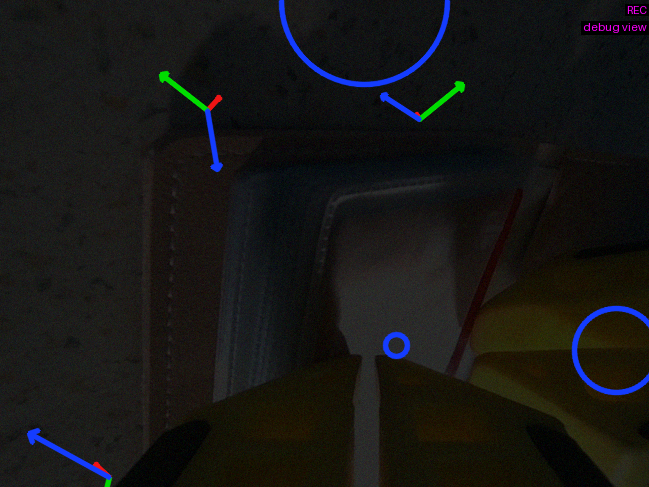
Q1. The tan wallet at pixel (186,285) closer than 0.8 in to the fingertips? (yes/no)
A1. no

